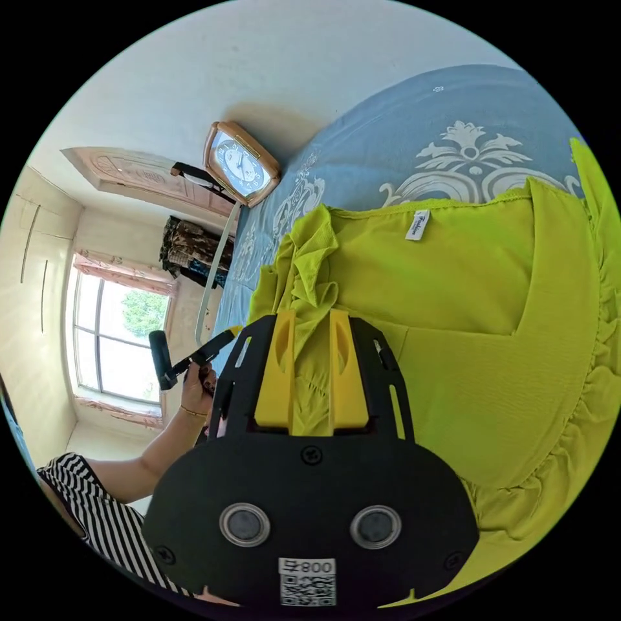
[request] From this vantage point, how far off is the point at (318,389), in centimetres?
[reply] The depth is 18.1 cm.
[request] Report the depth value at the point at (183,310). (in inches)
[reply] The camera is 86.9 in from the point at (183,310).
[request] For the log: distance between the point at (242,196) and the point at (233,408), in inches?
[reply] Straight line: 34.9 in.
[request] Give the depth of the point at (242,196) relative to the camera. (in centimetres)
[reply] It's roughly 68.1 cm from the lens.
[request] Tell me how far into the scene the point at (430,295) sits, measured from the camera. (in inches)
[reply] I'd say 4.4 in.
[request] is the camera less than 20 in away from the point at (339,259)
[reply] Yes.
